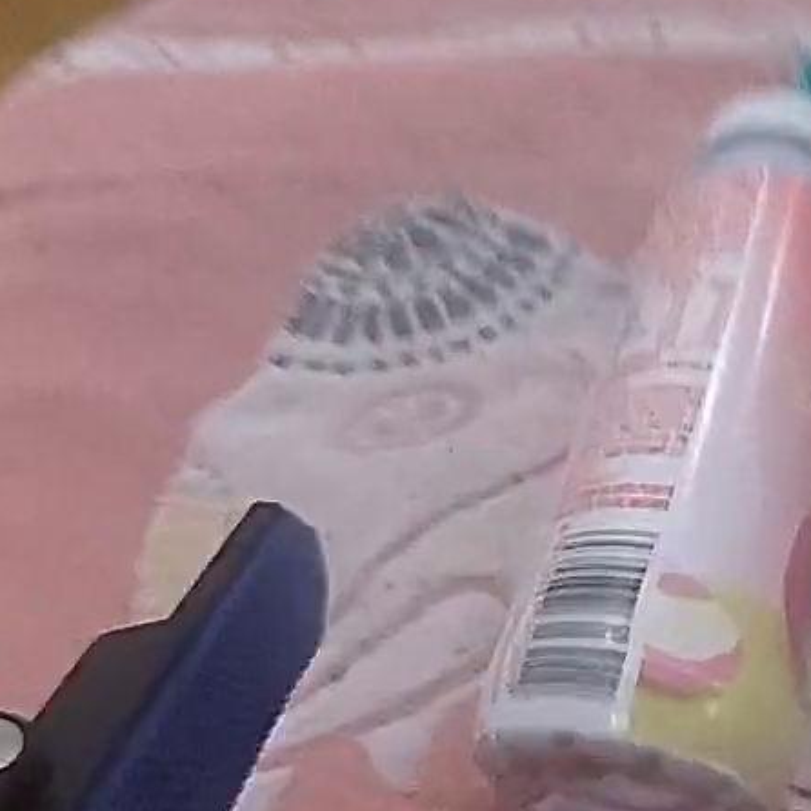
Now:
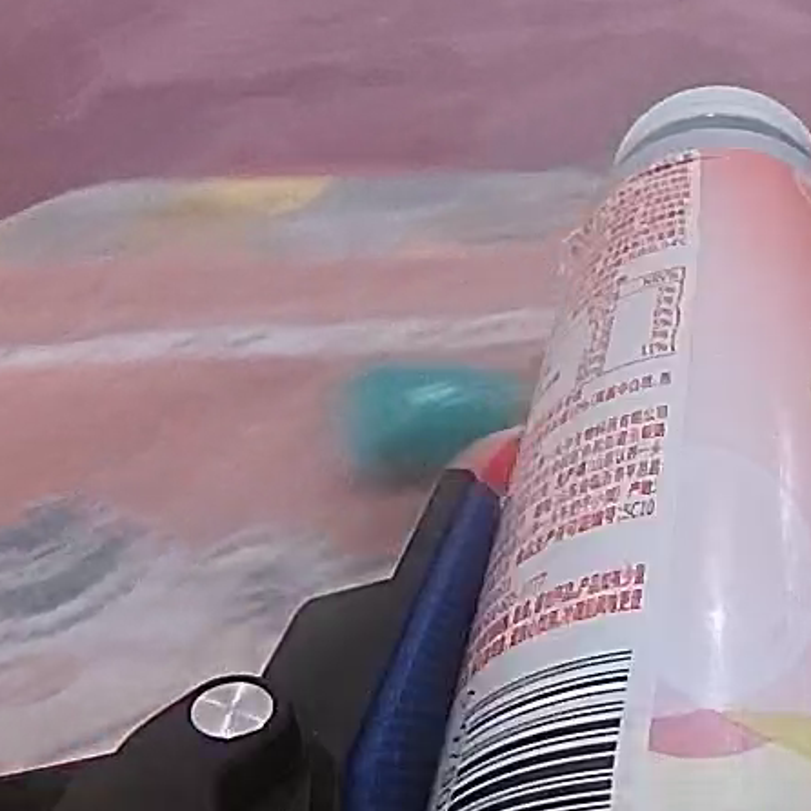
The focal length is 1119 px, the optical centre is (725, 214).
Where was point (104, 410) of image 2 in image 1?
[493, 105]
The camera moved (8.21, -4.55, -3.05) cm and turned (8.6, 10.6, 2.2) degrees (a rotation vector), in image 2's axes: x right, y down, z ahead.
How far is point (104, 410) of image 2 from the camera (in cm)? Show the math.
In image 1: (493, 105)
Lens distortion: too large to triangulate
Depth ≈ 32.0 cm
